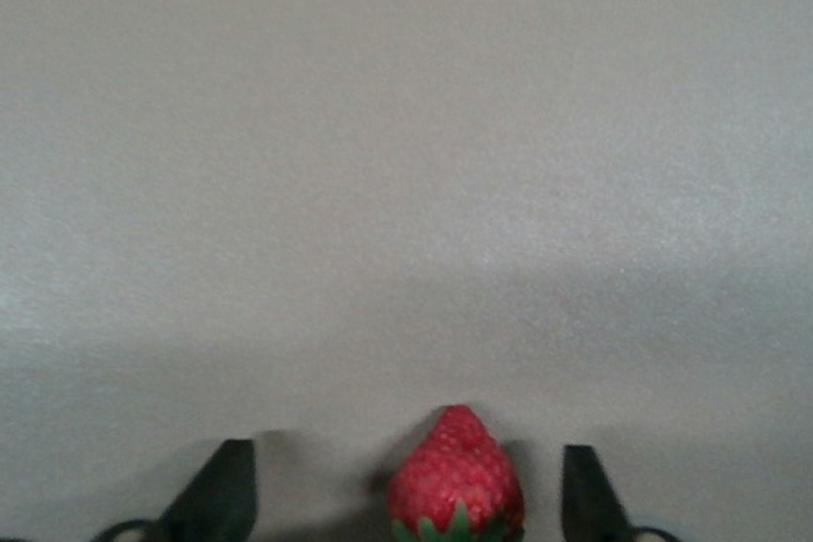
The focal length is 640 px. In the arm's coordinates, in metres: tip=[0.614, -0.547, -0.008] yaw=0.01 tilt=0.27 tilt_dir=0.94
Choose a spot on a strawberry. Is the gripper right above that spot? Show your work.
Strawberry: at (455, 496)
Spot straight below the gripper: (408, 489)
Offset right in the image: about 0.008 m
Offset up in the image: about 0.004 m
Image right, in the arm's axes = (cos(yaw), sin(yaw)) = (cos(0.01), sin(0.01)) = (1.000, 0.010)
Image up, in the arm's axes = (-sin(yaw), cos(yaw)) = (-0.010, 1.000)
Move = offset right * image right + offset up * image up = 0.008 * (1.000, 0.010) + 0.004 * (-0.010, 1.000) = (0.008, 0.004) m
Goal = tip + move = (0.614, -0.547) + (0.008, 0.004) = (0.622, -0.543) m
Distance to move = sqrt(0.008^2 + 0.004^2) = 0.009 m
Lined up (within 0.02 m)? 0.009 < 0.02, so yes
